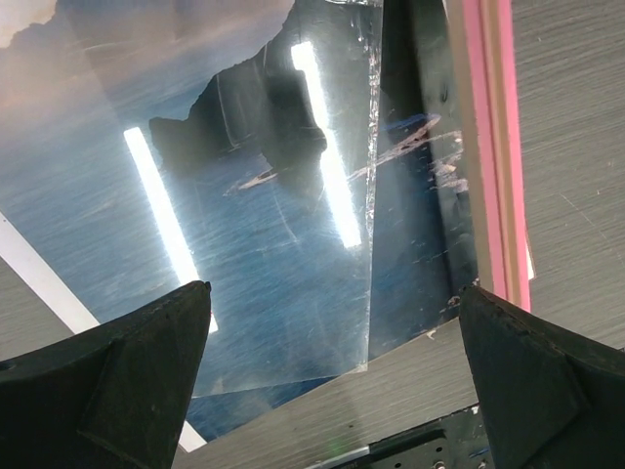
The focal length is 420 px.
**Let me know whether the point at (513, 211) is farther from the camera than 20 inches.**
Nope

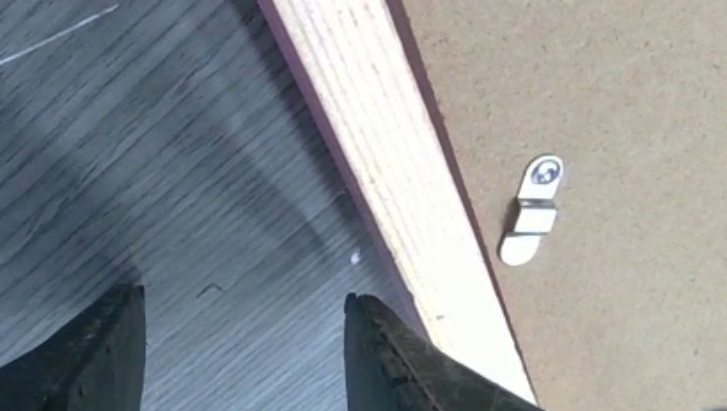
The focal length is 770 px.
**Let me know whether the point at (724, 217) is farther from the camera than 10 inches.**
Nope

